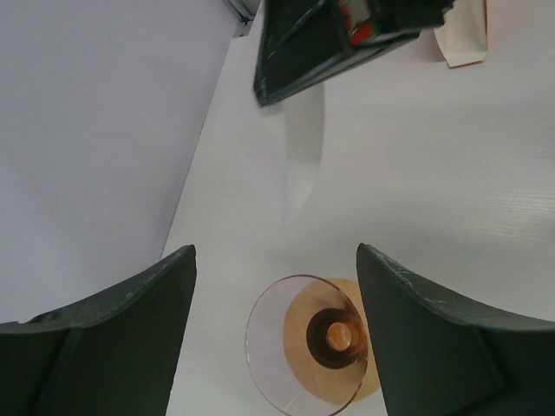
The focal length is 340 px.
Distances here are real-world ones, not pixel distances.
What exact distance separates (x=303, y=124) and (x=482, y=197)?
0.310 metres

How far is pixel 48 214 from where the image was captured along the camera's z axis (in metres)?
0.558

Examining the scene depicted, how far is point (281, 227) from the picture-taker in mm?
574

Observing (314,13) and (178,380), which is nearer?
(314,13)

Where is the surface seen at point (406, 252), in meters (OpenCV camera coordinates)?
(0.170, 0.057, 0.457)

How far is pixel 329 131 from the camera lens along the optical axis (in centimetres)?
57.1

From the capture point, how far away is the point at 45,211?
0.555 m

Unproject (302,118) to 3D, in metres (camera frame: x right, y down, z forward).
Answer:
(0.039, -0.166, 0.609)

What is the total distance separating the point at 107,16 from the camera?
1.904 feet

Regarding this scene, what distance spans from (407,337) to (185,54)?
763mm

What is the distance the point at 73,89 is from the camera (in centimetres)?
55.7

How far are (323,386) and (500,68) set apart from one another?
46.1cm

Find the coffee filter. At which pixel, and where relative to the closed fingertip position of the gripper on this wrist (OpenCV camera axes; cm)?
[463, 39], offset (26.1, -26.0, 32.5)

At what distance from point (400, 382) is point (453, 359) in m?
0.036

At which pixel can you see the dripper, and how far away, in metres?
[303, 351], 0.358 metres

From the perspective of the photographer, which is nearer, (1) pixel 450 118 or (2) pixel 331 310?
(2) pixel 331 310

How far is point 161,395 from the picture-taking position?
4.11 inches

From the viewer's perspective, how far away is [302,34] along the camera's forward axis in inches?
6.32

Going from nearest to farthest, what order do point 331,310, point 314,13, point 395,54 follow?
point 314,13, point 331,310, point 395,54
